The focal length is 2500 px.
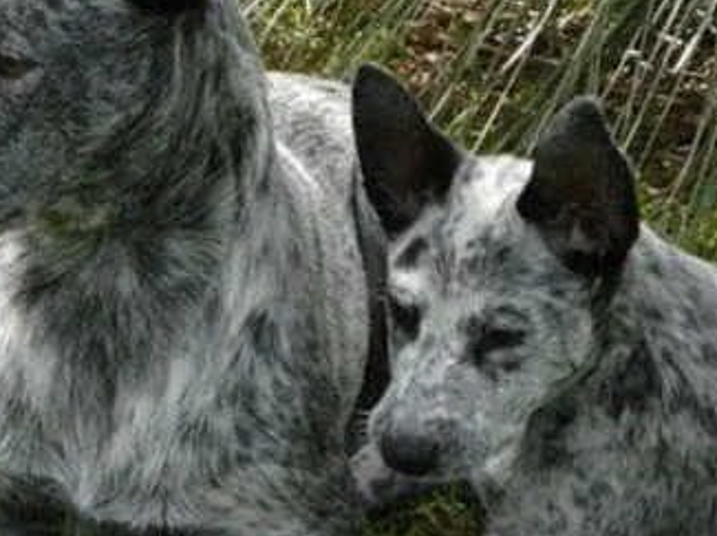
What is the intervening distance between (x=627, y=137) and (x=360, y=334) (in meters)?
0.61

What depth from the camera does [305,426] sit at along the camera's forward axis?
3867 millimetres

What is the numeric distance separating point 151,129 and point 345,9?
5.99 ft

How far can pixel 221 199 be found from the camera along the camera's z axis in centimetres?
377

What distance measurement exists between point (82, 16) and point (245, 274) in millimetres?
514

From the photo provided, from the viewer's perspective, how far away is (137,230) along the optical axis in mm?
3729

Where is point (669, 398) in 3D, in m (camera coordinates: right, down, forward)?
(0.48, 0.20, 3.93)

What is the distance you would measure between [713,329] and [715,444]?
182 millimetres

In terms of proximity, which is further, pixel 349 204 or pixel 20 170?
pixel 349 204

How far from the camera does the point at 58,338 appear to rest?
3772mm

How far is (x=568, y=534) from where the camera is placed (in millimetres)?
3869

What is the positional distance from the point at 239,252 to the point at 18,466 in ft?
1.53

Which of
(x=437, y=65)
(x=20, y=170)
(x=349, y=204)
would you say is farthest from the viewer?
(x=437, y=65)

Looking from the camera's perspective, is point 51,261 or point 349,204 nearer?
point 51,261

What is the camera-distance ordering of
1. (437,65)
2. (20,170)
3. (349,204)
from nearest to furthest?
(20,170) < (349,204) < (437,65)

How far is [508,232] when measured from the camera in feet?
12.3

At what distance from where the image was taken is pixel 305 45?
529 cm

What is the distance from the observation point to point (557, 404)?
390cm

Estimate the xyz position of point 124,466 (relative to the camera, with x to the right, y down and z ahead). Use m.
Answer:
(-0.35, 0.30, 3.74)

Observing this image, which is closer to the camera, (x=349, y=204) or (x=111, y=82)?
(x=111, y=82)

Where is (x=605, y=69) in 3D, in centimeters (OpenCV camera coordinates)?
(50, -40, 510)

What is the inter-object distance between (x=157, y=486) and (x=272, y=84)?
1262mm

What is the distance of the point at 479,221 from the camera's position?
12.4 feet
